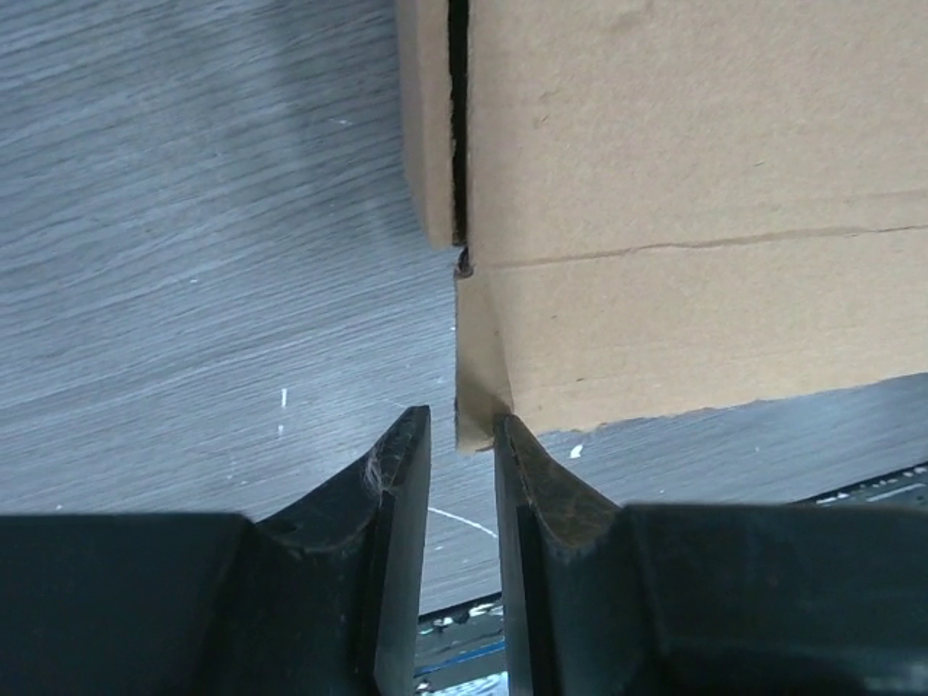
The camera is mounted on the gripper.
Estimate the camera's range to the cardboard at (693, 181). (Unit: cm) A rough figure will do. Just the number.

11

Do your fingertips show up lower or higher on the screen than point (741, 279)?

lower

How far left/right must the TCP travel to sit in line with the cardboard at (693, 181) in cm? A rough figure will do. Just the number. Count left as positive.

-5

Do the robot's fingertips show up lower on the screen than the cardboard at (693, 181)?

yes

